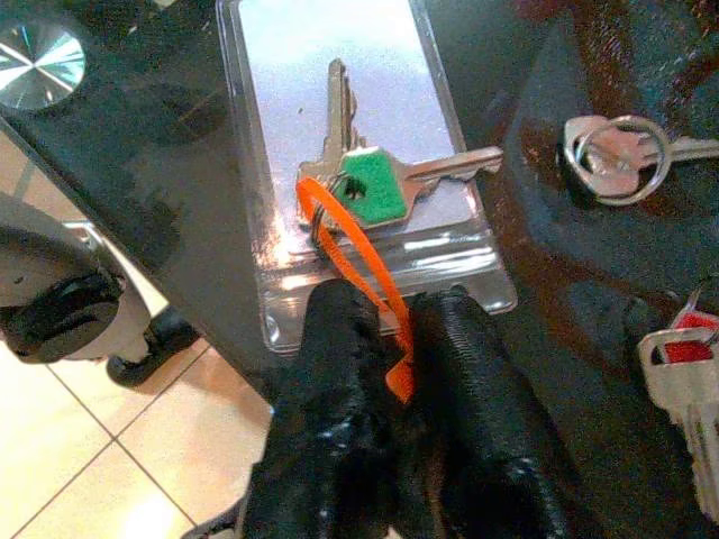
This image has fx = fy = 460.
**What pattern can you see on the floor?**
The floor has pale square tiles separated by darker grout lines.

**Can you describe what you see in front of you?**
Black gripper fingers are at an orange loop attached to keys with a green tag, lying over a clear plastic sleeve on a dark table, with more keys to the right and a tiled floor to the left.

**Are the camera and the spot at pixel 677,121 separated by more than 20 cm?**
No.

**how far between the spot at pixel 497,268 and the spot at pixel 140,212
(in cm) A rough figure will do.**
10 cm.

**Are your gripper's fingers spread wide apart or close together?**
Close together

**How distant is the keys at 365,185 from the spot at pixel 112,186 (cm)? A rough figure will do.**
7 cm.

